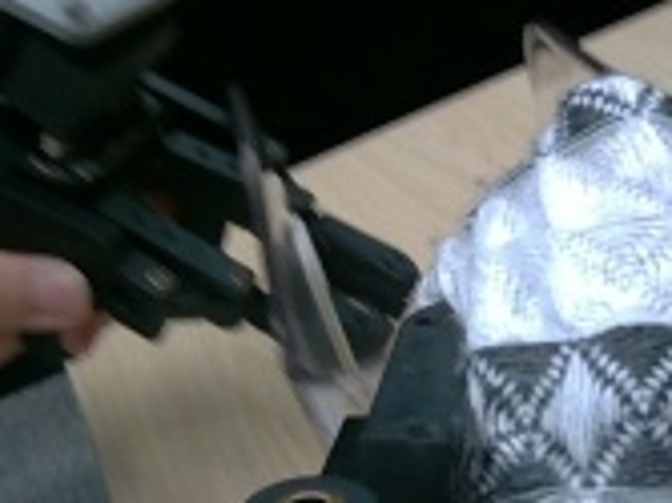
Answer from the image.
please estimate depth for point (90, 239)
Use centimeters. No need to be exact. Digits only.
26

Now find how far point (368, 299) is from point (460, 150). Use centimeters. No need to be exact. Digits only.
24

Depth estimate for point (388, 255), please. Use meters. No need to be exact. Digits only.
0.28

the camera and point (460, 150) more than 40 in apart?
No.

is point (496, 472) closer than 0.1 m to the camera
Yes.

